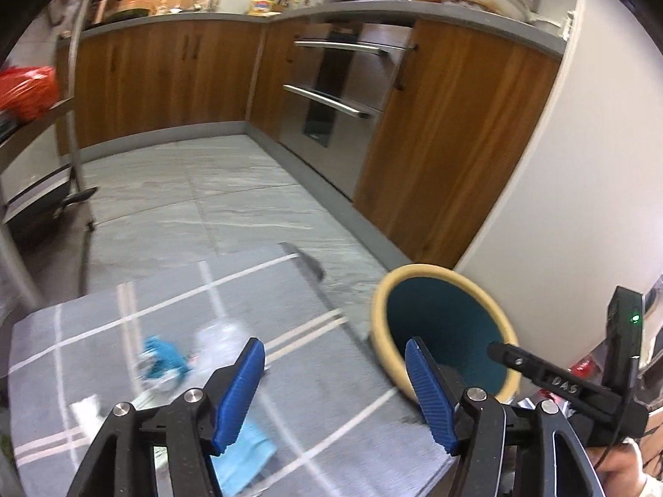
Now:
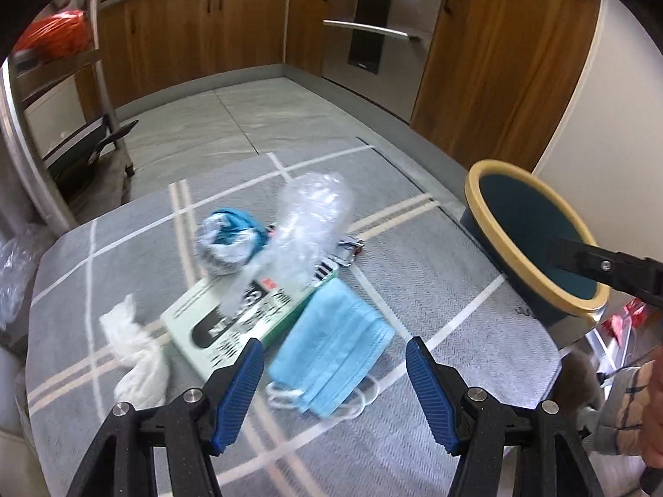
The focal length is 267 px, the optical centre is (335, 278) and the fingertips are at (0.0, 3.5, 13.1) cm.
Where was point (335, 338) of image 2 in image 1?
[235, 449]
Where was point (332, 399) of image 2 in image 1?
[235, 486]
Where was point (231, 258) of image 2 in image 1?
[162, 389]
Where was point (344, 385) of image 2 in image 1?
[244, 479]
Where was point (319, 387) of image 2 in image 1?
[226, 478]
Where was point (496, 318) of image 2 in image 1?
[380, 428]
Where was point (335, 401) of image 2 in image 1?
[237, 488]
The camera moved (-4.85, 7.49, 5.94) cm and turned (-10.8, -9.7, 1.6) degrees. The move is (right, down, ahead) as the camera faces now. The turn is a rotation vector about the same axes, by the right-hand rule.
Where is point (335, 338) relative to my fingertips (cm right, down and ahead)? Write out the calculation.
In image 1: (235, 449)
Lens distortion: too large to triangulate
Estimated depth ~ 15.8 cm
Right of the camera = (x - centre x) * depth / focal length = (335 - 335) * 15.8 / 267 = 0.0 cm
Down from the camera = (y - centre y) * depth / focal length = (338 - 278) * 15.8 / 267 = 3.6 cm
From the fingertips = (right, down, depth) - fingertips = (0.0, 3.6, 15.8) - (0.0, 3.5, 13.1) = (0.0, 0.1, 2.7) cm
Between the fingers? no
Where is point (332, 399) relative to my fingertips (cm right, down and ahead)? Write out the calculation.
In image 1: (235, 486)
Lens distortion: too large to triangulate
Estimated depth ~ 14.9 cm
Right of the camera ~ -0.2 cm
Down from the camera ~ 7.3 cm
From the fingertips = (right, down, depth) - fingertips = (-0.2, 7.3, 14.9) - (0.0, 3.5, 13.1) = (-0.2, 3.8, 1.8) cm
Between the fingers? no
